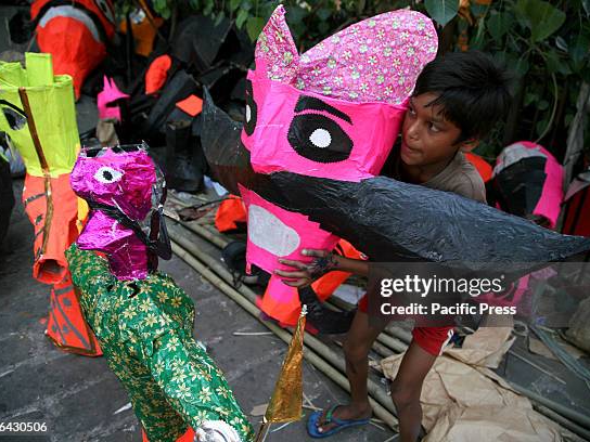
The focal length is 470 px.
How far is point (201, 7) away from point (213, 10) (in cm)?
29

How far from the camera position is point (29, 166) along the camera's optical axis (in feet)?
6.63

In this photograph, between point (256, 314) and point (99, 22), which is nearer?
point (256, 314)

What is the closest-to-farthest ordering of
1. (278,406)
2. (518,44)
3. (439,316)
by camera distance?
1. (278,406)
2. (439,316)
3. (518,44)

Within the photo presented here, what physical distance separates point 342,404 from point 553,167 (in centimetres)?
185

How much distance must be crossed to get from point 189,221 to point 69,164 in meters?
1.56

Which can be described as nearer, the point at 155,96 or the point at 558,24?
the point at 558,24

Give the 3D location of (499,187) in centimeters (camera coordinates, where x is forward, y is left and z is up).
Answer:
(266, -118, 19)

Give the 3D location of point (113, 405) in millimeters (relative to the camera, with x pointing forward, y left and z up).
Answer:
(2054, 789, -804)

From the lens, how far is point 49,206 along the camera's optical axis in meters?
1.99

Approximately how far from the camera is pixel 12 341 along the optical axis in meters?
2.35

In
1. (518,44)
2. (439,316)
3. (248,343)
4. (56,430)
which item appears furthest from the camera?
(518,44)

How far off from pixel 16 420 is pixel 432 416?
5.76 ft

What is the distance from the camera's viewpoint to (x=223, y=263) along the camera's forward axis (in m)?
3.09

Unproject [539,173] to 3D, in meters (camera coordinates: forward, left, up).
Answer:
(2.62, -1.39, 0.27)

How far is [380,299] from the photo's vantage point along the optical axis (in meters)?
1.53

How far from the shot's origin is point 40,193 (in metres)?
2.02

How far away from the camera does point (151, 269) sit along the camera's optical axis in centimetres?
136

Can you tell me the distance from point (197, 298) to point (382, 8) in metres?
1.90

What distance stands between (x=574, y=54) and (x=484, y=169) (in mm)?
744

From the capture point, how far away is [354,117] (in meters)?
1.25

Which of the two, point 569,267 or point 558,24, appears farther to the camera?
point 569,267

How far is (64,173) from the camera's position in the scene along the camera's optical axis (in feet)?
6.66
